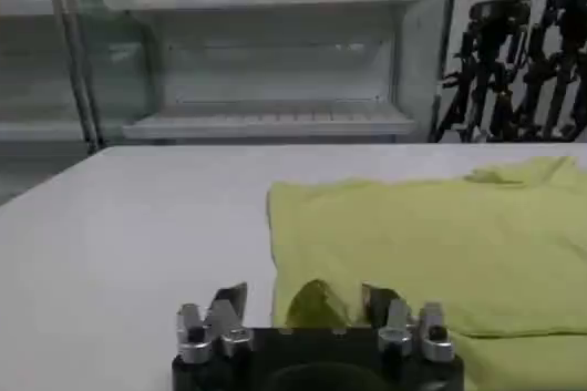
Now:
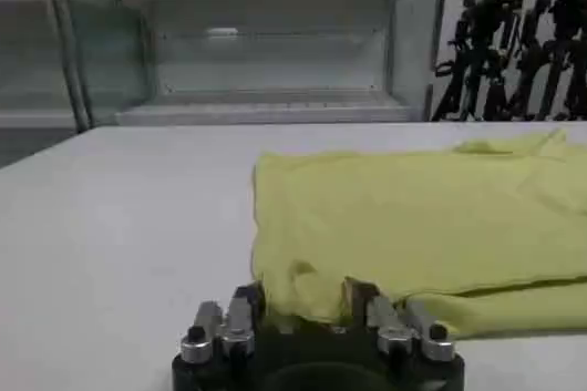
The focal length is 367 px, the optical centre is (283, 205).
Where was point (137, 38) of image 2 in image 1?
[144, 49]
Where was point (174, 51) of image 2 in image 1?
[180, 62]
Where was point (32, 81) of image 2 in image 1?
[41, 93]
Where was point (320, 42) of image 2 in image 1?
[326, 53]
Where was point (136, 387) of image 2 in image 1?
out of view
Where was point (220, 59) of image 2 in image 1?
[227, 69]
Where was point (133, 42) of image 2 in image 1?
[140, 54]
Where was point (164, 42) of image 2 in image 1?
[171, 53]
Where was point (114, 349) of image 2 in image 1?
out of view
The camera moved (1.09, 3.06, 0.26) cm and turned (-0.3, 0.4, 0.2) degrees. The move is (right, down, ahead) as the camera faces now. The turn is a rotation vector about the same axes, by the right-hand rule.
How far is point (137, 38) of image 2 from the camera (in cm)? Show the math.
Same point in image 1: (144, 49)
Lens distortion: small
Corrected for the turn = (144, 49) rotated by (0.3, -0.4, -0.2) degrees = (140, 47)
Disparity in y = 47 − 38 = 9 px, too small to triangulate
Depth ≈ 132.1 cm
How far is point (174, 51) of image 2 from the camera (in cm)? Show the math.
Same point in image 1: (180, 62)
Lens distortion: small
Corrected for the turn = (180, 62) rotated by (0.3, -0.4, -0.2) degrees = (177, 60)
Disparity in y = 60 − 51 = 9 px, too small to triangulate
Depth ≈ 139.2 cm
